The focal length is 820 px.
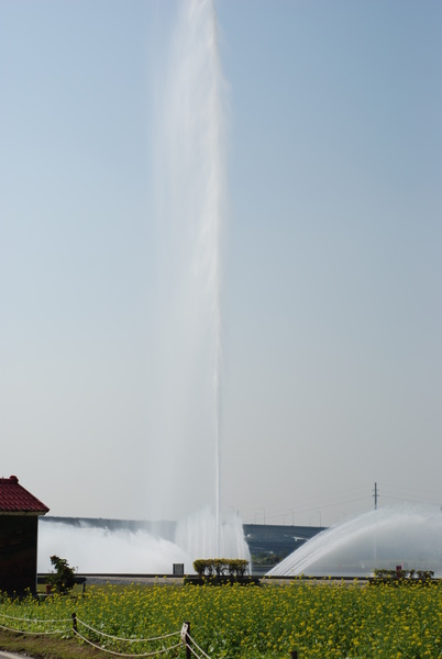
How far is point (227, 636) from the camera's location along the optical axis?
16.3 m

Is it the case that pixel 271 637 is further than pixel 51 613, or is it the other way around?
pixel 51 613

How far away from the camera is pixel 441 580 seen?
91.5 feet

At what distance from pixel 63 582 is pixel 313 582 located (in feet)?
32.3

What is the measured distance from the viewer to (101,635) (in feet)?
63.5

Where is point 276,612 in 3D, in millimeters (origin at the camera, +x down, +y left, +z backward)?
(6131, -1202, -17656)

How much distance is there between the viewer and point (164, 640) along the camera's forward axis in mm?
16953

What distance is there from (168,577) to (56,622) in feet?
60.5

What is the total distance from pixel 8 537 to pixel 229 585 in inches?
388

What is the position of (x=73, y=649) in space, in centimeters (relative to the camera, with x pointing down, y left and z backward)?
(740, 341, -1883)

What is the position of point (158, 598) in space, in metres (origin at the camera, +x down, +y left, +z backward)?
(7.52, 1.74, -22.80)

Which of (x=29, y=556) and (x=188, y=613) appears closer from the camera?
(x=188, y=613)

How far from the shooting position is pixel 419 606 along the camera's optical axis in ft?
59.1

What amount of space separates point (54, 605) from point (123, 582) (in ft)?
43.1

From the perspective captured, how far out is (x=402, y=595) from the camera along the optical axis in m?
20.1

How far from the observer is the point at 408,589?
2339 centimetres

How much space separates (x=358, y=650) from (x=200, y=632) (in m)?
3.62

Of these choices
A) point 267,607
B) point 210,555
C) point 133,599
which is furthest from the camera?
point 210,555

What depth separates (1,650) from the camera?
20156 millimetres

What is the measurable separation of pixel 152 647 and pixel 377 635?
4.79 metres

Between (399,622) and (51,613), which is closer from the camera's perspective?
(399,622)

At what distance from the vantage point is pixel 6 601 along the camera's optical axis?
1110 inches

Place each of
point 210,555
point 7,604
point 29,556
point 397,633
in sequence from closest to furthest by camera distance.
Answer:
point 397,633 → point 7,604 → point 29,556 → point 210,555
